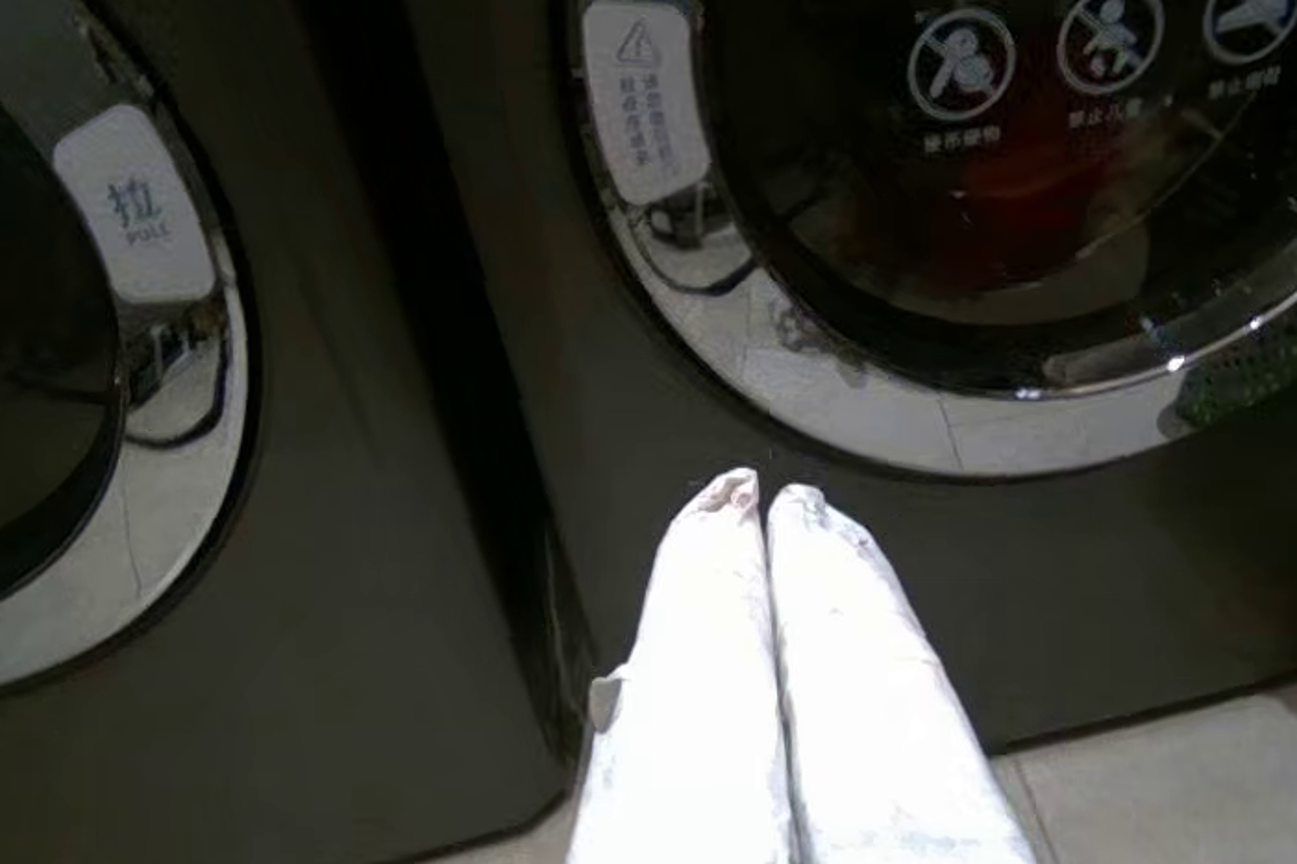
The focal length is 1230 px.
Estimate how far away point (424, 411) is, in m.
0.757
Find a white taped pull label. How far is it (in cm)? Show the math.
Pixel: (639, 34)
Edge pixels: (630, 0), (660, 197)
Size in the image = sqrt((660 - 630)**2 + (197 - 0)**2) = 199 px
Physical size ~ 9.5 cm
Distance = focal length * physical size / size in the image = 1230 * 9.5 / 199 = 58.7 cm
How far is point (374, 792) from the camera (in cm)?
93.8
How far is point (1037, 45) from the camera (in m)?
0.616
